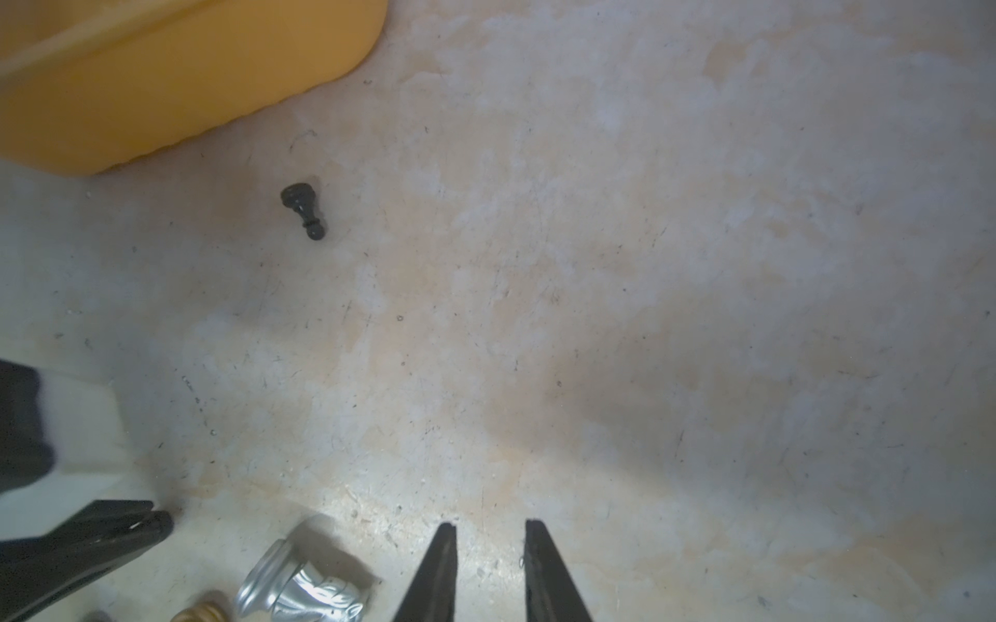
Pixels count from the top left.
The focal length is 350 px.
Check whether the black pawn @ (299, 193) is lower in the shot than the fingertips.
No.
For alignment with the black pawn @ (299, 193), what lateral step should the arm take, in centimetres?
That's 9.4 cm to the left.
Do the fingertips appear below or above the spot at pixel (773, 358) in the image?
In the image, the fingertips are below the spot at pixel (773, 358).
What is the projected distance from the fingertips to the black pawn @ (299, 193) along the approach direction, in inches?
4.4 in ahead.
